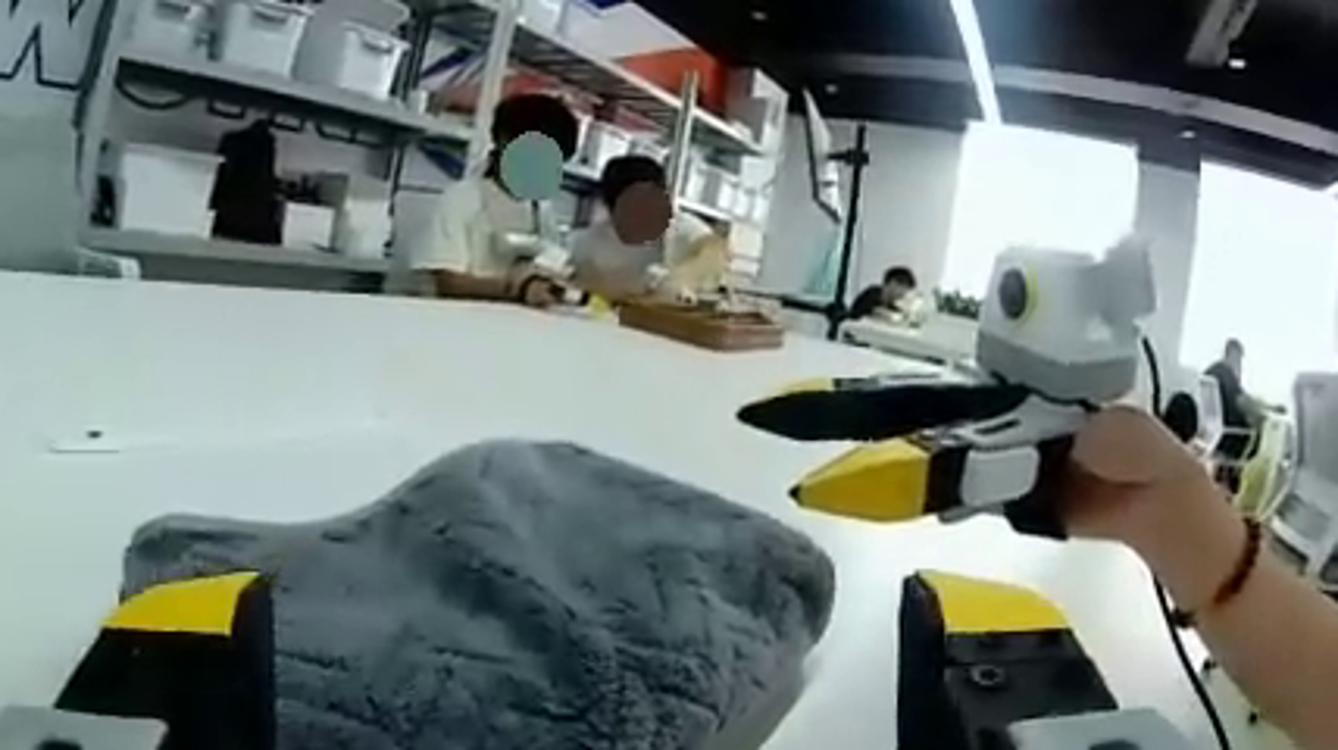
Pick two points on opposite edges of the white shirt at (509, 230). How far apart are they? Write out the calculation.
Physical span ≈ 35.2 cm
Edges: (429, 222), (557, 235)
Span in pixels = √((557 − 429)² + (235 − 222)²) = 129 px
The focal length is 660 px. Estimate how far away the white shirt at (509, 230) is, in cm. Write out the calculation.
Depth = focal length × physical span ÷ span in pixels = 660 × 35.2 ÷ 129 = 180.1 cm
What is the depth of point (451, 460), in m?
0.261
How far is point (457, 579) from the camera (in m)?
0.193
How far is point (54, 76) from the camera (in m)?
1.761
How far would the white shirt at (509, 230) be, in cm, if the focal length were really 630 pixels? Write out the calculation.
Depth = focal length × physical span ÷ span in pixels = 630 × 35.2 ÷ 129 = 171.9 cm
